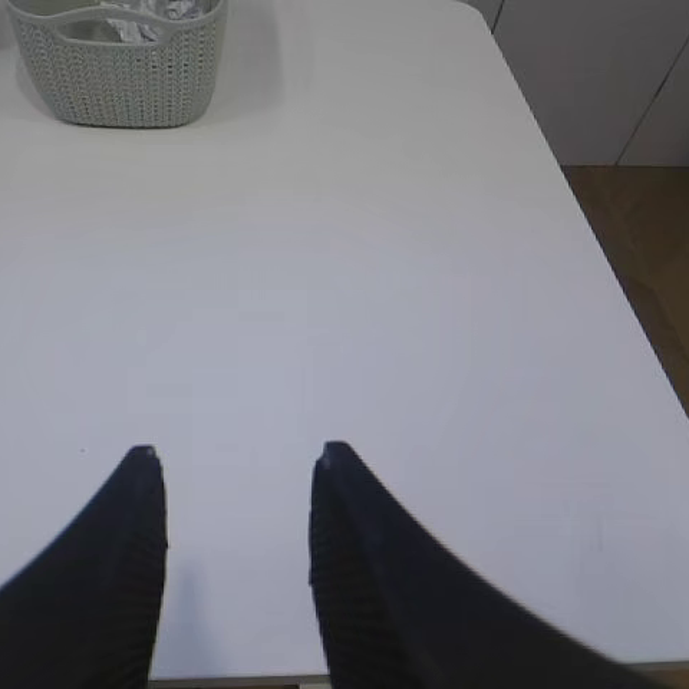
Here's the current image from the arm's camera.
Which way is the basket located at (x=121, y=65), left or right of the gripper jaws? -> left
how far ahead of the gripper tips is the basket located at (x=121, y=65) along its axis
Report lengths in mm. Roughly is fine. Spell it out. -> four hundred fourteen millimetres
